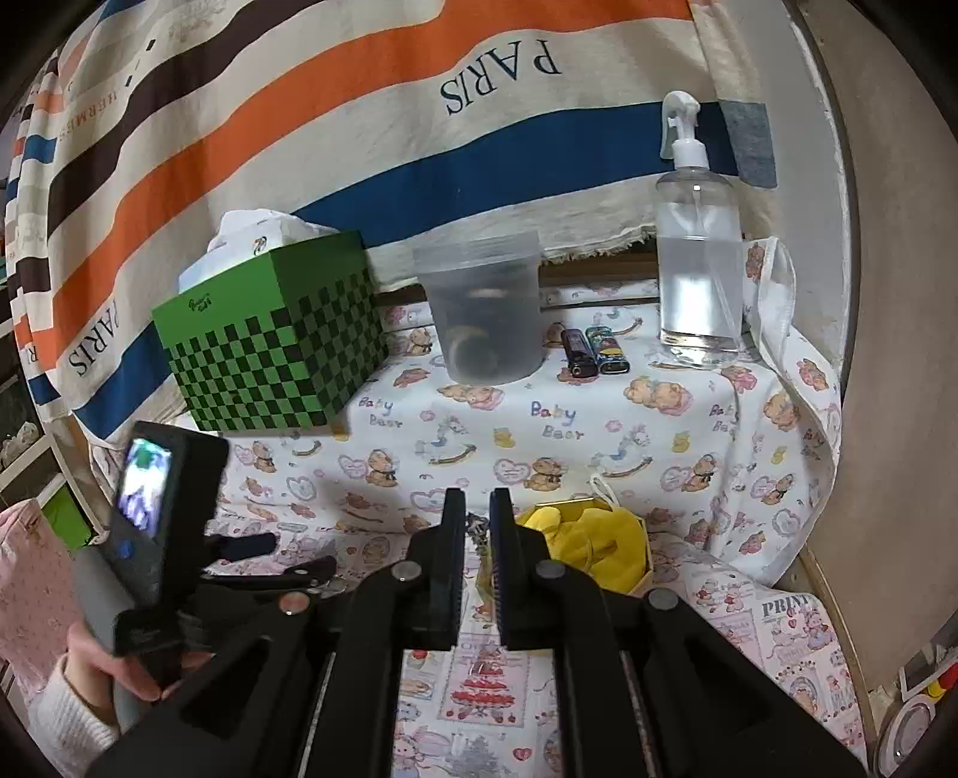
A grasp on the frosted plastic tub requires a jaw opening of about 7.7 centimetres.
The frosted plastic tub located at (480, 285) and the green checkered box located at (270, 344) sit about 15.2 centimetres from each other.
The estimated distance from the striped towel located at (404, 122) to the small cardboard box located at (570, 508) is 35.6 centimetres.
